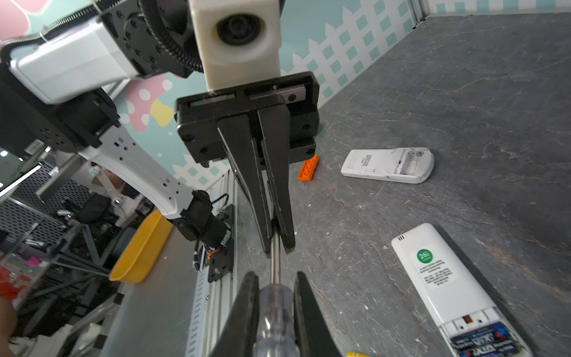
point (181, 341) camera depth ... 448 mm
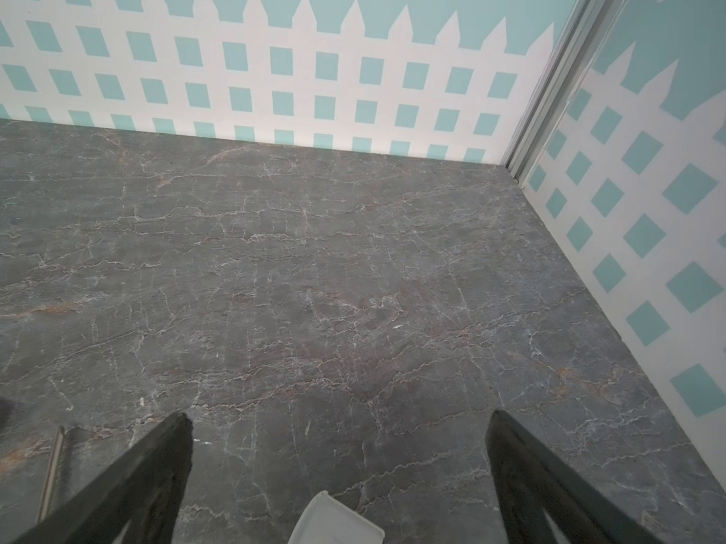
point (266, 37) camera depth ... 368 mm
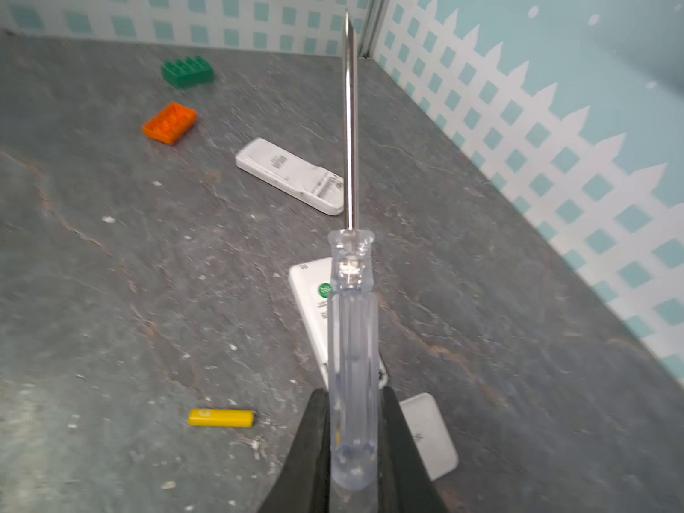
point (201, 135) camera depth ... 384 mm
